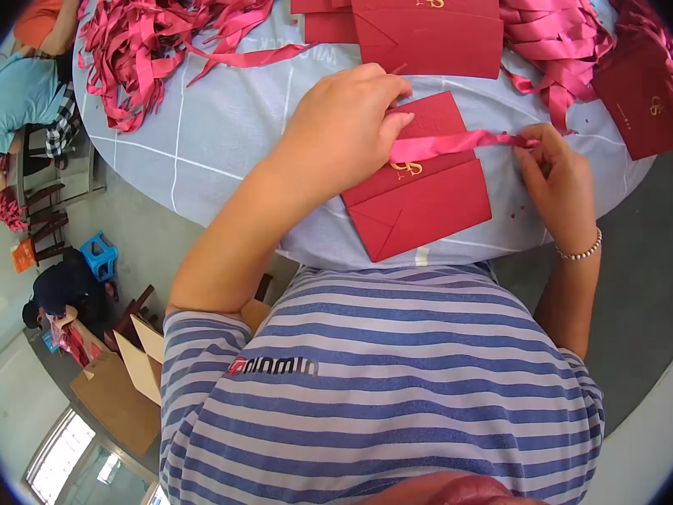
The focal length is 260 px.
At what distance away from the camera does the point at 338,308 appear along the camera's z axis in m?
0.196

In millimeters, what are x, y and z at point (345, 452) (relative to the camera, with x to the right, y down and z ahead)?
(4, 109, 109)

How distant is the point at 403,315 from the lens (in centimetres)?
18.7

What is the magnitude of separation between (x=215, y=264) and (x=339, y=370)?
4.91 inches

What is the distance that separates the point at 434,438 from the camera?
107 millimetres

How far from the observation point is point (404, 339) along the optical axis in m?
0.173

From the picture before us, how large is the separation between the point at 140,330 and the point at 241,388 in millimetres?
614

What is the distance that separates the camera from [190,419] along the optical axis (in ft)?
0.428

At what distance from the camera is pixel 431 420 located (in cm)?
11.7

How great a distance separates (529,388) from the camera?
12.5 centimetres

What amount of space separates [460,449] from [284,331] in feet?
0.478

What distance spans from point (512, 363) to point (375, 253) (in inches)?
6.81

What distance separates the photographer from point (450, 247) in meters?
0.258

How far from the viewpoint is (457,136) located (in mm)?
206

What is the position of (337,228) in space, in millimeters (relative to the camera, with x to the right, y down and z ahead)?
(1, -25, 271)

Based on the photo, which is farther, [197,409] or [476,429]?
[197,409]

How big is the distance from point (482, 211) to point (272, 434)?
26.8cm

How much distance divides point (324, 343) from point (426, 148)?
0.185 m

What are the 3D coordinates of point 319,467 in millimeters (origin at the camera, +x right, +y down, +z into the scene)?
(-10, 118, 106)
